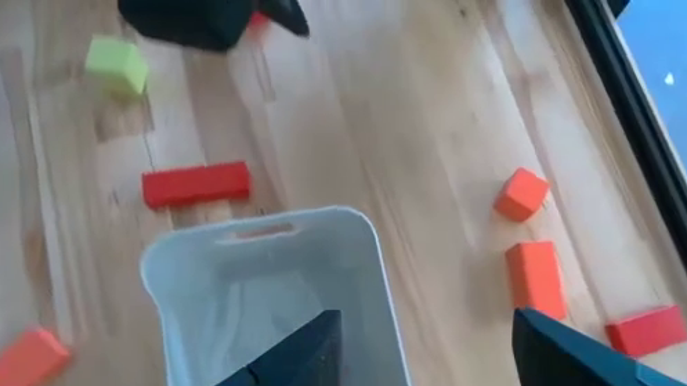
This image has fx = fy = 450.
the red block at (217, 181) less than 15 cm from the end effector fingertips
no

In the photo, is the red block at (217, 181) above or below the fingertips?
above

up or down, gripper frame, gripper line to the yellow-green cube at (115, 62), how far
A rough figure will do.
up: 7 cm

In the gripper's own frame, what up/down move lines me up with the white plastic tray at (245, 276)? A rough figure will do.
down: 8 cm

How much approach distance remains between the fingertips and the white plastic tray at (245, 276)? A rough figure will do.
about 21 cm

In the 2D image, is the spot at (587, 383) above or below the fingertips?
below

